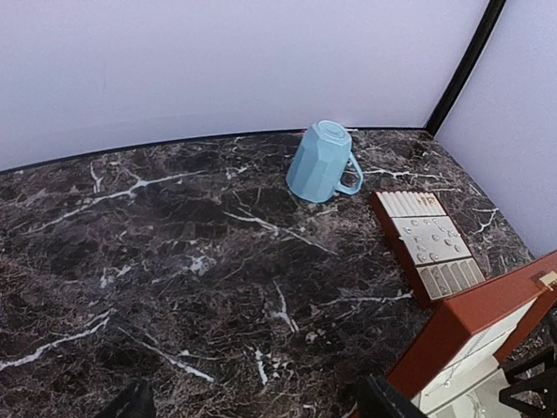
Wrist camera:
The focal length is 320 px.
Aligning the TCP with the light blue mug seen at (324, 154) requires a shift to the right.
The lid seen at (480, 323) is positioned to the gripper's right.
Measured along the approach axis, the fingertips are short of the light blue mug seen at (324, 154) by 0.37 meters.
